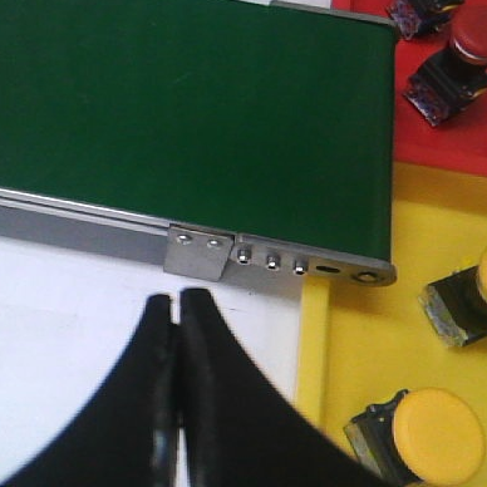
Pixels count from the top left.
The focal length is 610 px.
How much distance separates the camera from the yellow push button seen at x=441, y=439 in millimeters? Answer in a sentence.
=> I'd say 256 mm.
